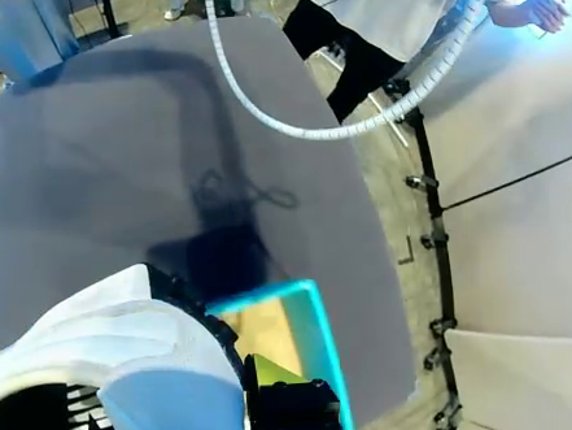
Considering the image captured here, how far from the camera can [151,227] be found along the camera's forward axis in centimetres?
39.8

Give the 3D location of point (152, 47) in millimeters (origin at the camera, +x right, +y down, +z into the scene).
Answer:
(-281, -405, 498)

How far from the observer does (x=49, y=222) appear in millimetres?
346

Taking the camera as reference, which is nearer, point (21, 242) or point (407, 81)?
point (21, 242)

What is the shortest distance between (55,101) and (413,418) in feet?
7.146

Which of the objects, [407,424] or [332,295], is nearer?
[332,295]

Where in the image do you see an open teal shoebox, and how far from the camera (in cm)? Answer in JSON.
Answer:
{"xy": [304, 324], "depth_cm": 34.6}

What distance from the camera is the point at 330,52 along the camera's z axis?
67.43 inches

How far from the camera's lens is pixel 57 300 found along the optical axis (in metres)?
0.318

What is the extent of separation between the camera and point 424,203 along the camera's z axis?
162.0cm

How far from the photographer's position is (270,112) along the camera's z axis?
1.702 feet

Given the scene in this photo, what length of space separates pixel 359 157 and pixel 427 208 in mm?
560

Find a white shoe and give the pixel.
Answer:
(69, 381)

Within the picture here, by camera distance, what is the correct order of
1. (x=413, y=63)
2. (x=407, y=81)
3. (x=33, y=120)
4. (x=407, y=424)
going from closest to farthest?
(x=33, y=120), (x=407, y=424), (x=413, y=63), (x=407, y=81)

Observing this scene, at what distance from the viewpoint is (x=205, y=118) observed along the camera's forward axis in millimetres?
477

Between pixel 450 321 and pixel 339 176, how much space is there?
1.378 metres

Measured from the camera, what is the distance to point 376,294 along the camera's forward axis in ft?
1.575

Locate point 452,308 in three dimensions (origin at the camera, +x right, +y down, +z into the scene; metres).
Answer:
(1.079, 0.529, 1.434)

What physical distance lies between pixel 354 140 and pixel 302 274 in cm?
130.6
